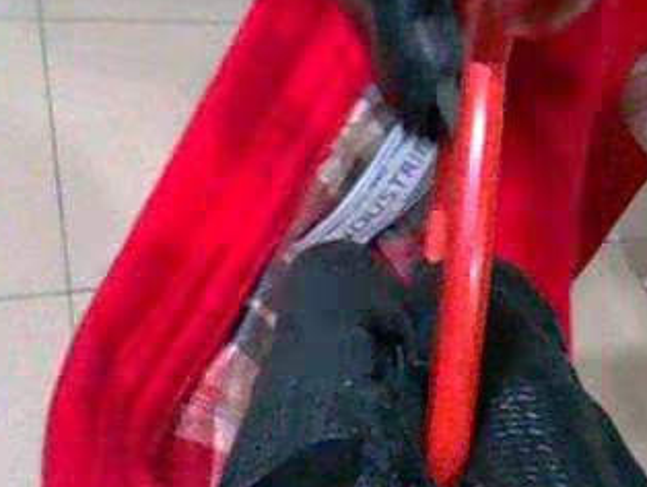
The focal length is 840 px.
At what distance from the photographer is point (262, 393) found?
0.069m

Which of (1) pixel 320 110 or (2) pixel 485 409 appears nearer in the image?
(2) pixel 485 409

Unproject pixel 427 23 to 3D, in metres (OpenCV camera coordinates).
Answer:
(0.013, -0.028, 0.103)

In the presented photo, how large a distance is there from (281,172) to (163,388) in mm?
47

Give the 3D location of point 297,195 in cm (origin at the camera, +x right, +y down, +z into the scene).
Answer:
(-0.5, -0.9, 15.9)

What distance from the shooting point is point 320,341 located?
70mm

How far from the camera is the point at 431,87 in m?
0.102

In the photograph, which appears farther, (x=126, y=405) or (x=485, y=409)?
(x=126, y=405)

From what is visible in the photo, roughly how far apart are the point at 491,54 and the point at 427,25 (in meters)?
0.031

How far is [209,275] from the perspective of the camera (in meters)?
0.160

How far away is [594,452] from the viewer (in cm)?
6.3

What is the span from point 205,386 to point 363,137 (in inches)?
2.23

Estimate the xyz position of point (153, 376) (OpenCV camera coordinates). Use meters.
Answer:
(-0.032, 0.025, 0.161)

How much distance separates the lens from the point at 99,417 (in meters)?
0.162

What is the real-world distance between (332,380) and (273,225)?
0.095 m

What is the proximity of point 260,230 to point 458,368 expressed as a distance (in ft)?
0.321

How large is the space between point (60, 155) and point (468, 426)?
110.2cm

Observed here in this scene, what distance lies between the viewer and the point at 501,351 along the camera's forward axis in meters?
0.071

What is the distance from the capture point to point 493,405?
66 mm

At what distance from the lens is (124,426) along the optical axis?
0.161m

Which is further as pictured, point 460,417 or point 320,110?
point 320,110
